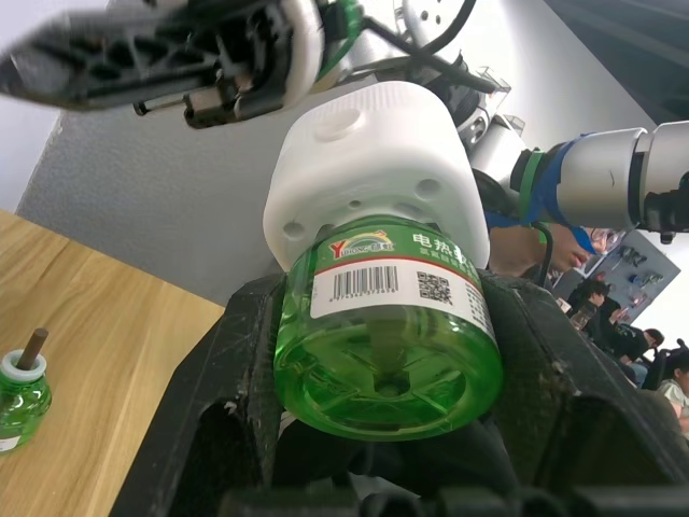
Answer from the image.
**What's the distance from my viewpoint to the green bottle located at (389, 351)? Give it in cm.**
7.1

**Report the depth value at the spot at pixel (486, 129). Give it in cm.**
30.7

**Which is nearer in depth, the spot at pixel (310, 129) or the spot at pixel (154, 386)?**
spot at pixel (310, 129)

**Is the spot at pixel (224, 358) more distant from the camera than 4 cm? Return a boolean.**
True

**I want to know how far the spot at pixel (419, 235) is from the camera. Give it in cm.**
8.3

